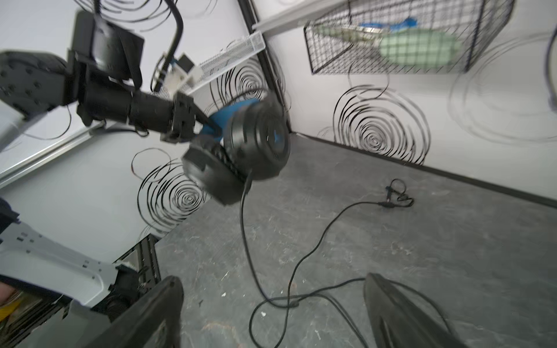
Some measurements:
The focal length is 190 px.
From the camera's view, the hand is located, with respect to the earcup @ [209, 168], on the right.
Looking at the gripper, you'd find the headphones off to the left in this shot.
